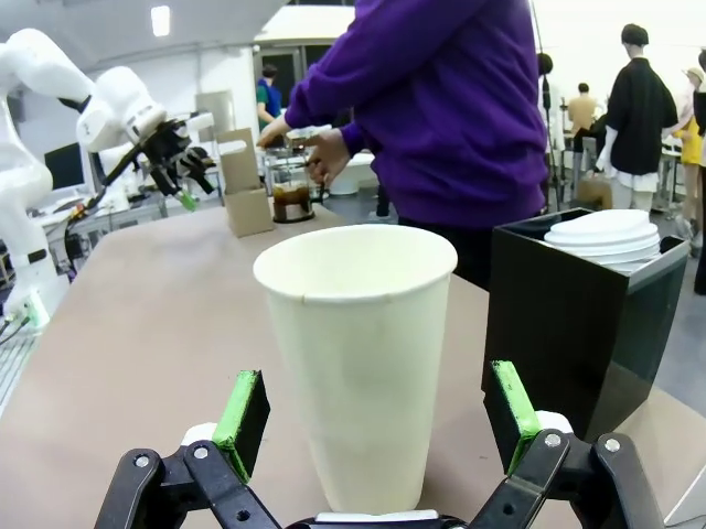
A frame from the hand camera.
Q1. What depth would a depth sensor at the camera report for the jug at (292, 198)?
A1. 88.2 centimetres

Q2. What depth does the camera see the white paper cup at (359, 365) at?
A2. 14.9 centimetres

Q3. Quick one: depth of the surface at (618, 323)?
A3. 18.7 centimetres

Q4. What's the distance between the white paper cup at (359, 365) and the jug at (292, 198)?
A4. 77.4 centimetres

